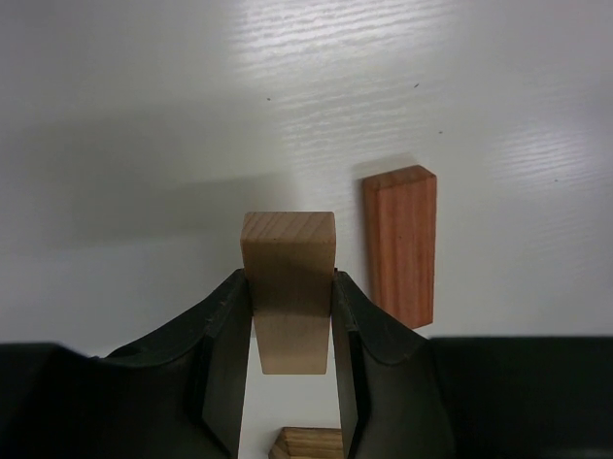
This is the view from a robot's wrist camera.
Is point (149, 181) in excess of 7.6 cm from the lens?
Yep
